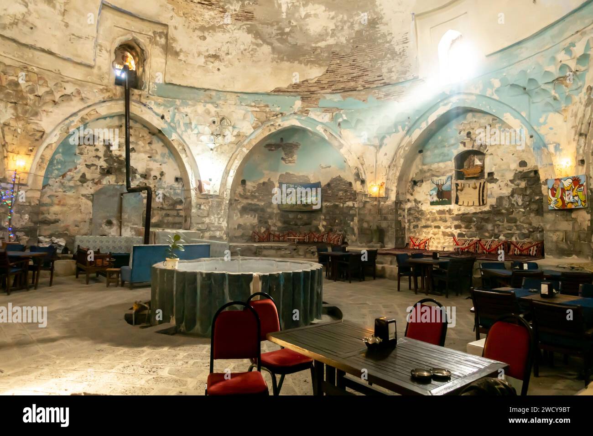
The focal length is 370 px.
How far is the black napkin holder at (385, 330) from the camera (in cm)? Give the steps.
Edge pixels: (385, 317), (385, 346)
Real size ≈ 19.7 cm
Size in pixels = 346 - 317 = 29 px
Distance = focal length * real size / size in pixels = 370 * 19.7 / 29 = 251.3 cm
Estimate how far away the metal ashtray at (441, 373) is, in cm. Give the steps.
Edge pixels: (431, 373), (451, 374)
Real size ≈ 10.5 cm
Size in pixels = sqrt((451 - 431)^2 + (374 - 373)^2) = 20 px
Distance = focal length * real size / size in pixels = 370 * 10.5 / 20 = 194.2 cm
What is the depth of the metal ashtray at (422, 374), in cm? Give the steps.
Edge pixels: (410, 375), (432, 376)
Real size ≈ 11.4 cm
Size in pixels = sqrt((432 - 410)^2 + (376 - 375)^2) = 22 px
Distance = focal length * real size / size in pixels = 370 * 11.4 / 22 = 191.7 cm
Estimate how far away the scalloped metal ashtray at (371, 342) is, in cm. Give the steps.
Edge pixels: (363, 341), (381, 341)
Real size ≈ 12.1 cm
Size in pixels = 381 - 363 = 18 px
Distance = focal length * real size / size in pixels = 370 * 12.1 / 18 = 248.7 cm
